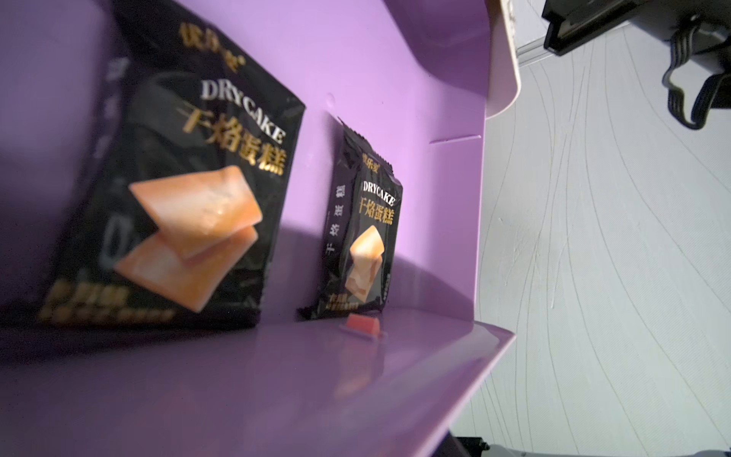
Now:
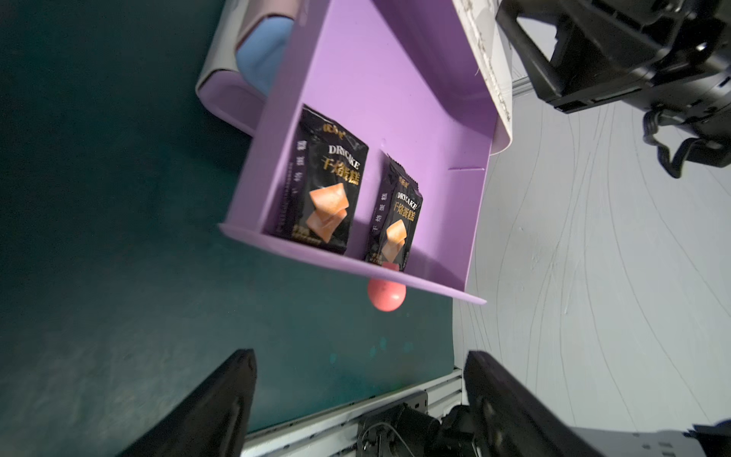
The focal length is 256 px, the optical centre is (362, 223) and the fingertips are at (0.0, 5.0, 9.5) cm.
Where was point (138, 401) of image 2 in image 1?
out of view
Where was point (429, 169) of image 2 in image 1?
[406, 144]
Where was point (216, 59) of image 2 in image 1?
out of view
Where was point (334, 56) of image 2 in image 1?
out of view
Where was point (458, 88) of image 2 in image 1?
[432, 29]
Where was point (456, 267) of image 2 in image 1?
[459, 280]
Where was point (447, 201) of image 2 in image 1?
[433, 187]
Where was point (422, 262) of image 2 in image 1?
[409, 278]
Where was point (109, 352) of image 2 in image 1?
out of view
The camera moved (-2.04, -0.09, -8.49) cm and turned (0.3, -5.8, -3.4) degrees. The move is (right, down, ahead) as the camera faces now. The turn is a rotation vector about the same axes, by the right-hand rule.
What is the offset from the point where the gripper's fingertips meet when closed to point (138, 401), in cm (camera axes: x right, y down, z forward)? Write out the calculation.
Same point in image 1: out of view, so can't triangulate
Depth by eye ≈ 18.7 cm
Right of the camera ≈ -16.4 cm
Down from the camera ≈ 12.2 cm
From the fingertips = (right, down, depth) - fingertips = (-16.4, 12.2, 18.7) - (0.0, 5.0, 9.5) = (-16.4, 7.2, 9.2) cm
Between the fingers? no
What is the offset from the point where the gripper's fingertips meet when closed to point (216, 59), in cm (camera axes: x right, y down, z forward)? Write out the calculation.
Same point in image 1: out of view, so can't triangulate
Depth by eye ≈ 20.3 cm
Right of the camera ≈ -11.6 cm
Down from the camera ≈ -12.2 cm
From the fingertips = (right, down, depth) - fingertips = (-11.6, -12.2, 20.3) - (0.0, 5.0, 9.5) = (-11.6, -17.2, 10.8) cm
Between the fingers? no
